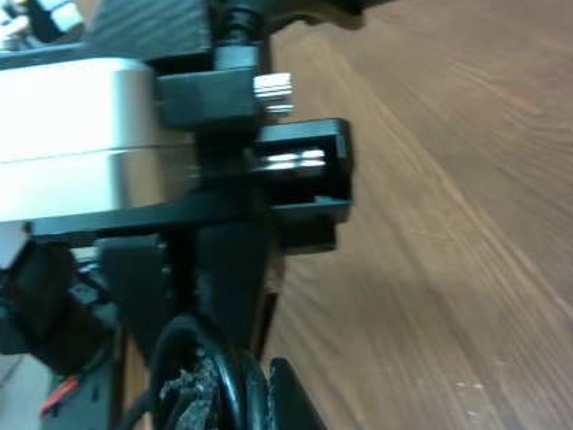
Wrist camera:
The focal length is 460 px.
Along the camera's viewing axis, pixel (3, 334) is thirty-four centimetres out.
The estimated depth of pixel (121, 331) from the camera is forty-three centimetres.
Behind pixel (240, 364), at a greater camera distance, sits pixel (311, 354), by twenty-nine centimetres.
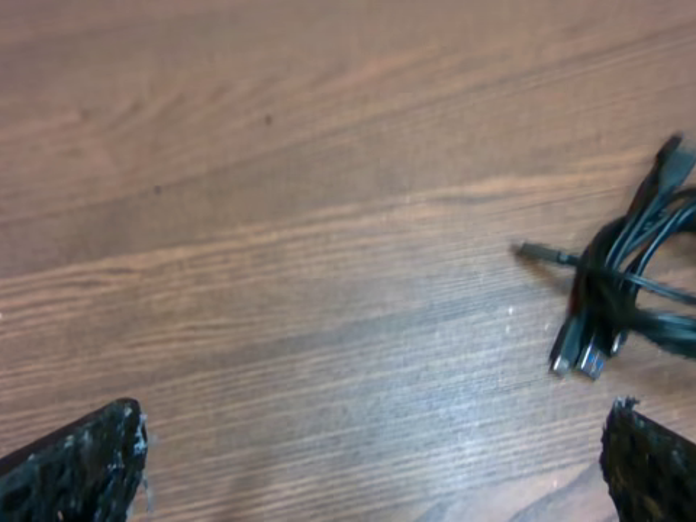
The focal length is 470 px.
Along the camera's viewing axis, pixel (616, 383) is twenty-two centimetres out.
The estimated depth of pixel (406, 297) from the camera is twenty-five centimetres.
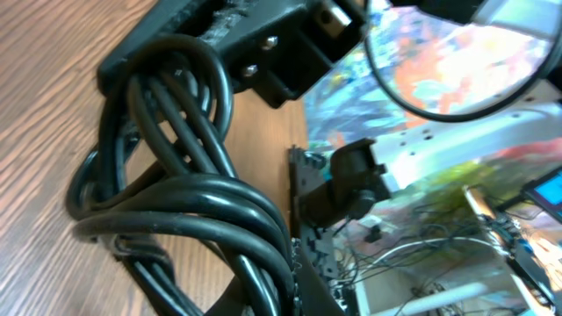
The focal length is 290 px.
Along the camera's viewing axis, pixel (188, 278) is thirty-one centimetres out.
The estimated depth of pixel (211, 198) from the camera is six centimetres.
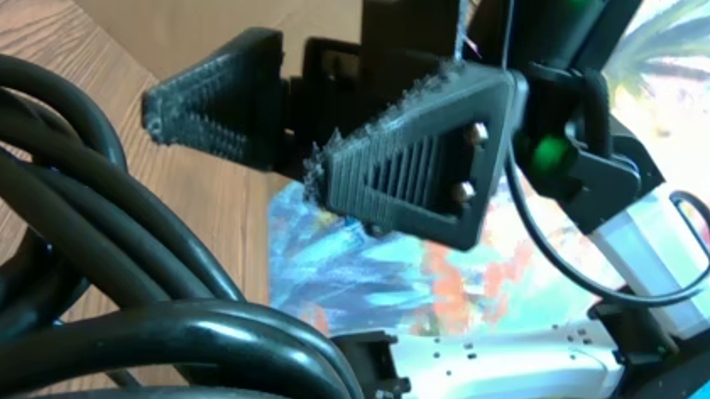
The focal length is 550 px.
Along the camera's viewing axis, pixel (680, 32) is ninety-four centimetres out.
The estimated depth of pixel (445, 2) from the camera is twenty-two centimetres.
